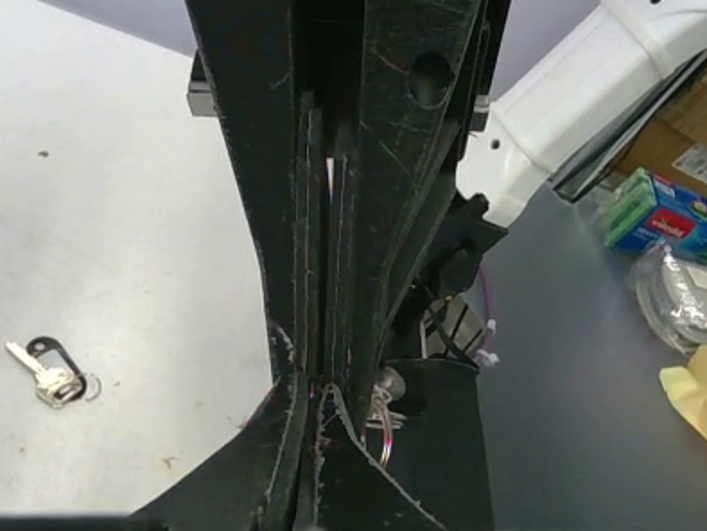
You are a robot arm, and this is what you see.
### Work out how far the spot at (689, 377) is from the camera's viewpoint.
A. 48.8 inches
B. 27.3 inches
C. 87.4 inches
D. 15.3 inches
B

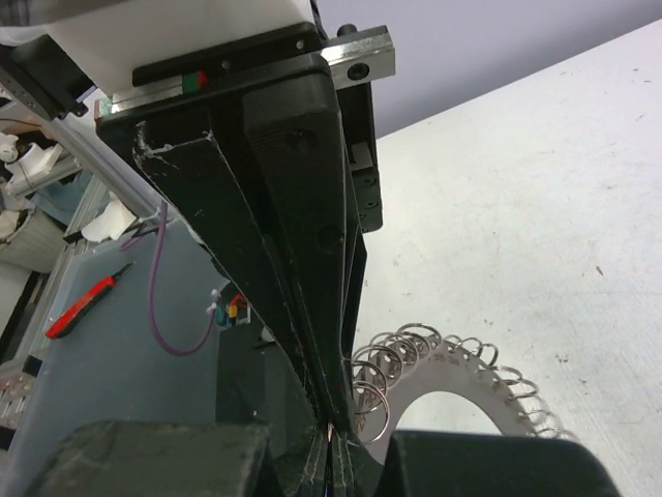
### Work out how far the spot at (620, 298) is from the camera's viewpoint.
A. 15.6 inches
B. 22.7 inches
A

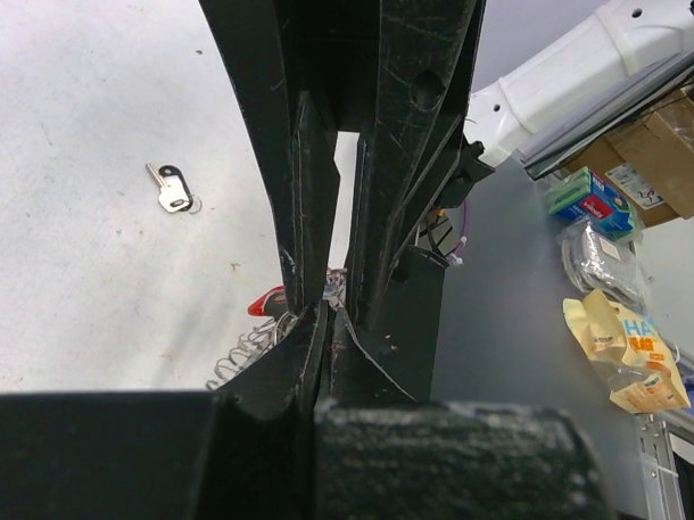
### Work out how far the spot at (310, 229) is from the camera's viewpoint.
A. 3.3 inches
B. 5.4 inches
B

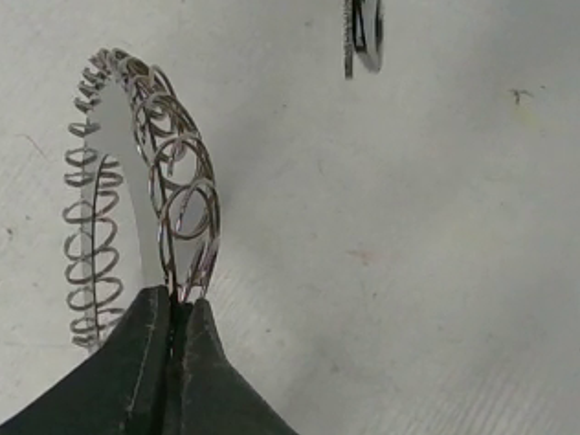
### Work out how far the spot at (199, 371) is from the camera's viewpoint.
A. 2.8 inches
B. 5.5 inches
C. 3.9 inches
C

